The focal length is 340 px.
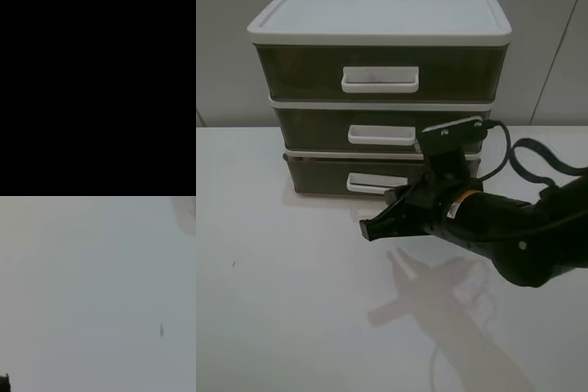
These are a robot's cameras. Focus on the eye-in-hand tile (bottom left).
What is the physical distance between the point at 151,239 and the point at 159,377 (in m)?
0.192

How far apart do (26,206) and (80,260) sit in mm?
145

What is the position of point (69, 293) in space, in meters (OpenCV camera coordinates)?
(-0.036, -0.001, 0.428)

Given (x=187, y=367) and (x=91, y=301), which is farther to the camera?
(x=91, y=301)

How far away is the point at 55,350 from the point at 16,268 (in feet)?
0.444

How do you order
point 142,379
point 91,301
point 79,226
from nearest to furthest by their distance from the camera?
point 142,379
point 91,301
point 79,226

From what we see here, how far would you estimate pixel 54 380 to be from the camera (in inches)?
14.43

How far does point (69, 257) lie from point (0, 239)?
0.109 metres

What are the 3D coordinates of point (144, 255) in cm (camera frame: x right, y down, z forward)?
(6.1, -5.1, 44.7)

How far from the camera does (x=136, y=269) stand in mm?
436

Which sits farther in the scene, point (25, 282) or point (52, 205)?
point (52, 205)

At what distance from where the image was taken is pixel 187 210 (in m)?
0.486

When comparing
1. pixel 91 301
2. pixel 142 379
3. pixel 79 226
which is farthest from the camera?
pixel 79 226

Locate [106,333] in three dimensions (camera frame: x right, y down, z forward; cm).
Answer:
(1.0, 4.4, 39.0)

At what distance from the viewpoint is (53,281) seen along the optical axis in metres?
0.440

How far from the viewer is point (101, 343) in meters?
0.383

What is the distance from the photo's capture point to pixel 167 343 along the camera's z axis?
37.4 centimetres

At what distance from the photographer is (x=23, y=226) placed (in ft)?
1.651

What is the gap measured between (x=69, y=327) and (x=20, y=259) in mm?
131

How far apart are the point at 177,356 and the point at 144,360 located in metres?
0.036

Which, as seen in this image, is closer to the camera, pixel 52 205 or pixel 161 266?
pixel 161 266

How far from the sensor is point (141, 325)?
39.1 centimetres

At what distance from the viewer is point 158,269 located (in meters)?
0.432
